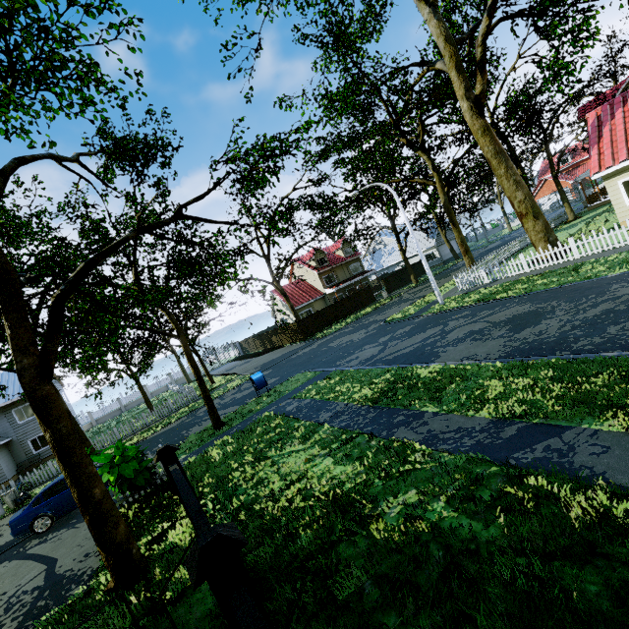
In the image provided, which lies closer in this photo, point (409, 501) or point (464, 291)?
point (409, 501)

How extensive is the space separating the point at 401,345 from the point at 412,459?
9175mm

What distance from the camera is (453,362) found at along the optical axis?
10367 millimetres

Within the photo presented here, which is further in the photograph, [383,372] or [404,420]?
[383,372]

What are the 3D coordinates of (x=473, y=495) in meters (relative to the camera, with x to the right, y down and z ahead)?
(2.35, 2.68, 4.65)

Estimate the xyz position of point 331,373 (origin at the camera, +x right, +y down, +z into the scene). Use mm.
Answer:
(843, 2913, 15406)

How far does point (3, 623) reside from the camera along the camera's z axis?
675 cm

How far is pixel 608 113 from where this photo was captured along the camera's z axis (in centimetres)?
1742

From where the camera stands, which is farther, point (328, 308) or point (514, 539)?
point (328, 308)

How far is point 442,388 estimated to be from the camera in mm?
8609

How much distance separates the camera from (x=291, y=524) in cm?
567

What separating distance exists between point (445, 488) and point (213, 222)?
25.4 ft

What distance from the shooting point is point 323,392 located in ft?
42.3

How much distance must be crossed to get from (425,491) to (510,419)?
235 cm

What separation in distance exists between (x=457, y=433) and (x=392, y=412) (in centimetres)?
229

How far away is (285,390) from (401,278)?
30.1 meters

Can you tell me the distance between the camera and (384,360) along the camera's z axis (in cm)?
1388

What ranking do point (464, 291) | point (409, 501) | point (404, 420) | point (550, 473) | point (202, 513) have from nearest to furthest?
point (202, 513), point (550, 473), point (409, 501), point (404, 420), point (464, 291)

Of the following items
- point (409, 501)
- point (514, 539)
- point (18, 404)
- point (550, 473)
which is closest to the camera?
point (514, 539)

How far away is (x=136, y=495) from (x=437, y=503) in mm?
10689

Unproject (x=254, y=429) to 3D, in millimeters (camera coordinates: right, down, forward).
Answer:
(-2287, 4369, 11898)

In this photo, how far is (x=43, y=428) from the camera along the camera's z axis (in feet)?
18.4

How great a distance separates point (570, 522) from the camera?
3.65 m
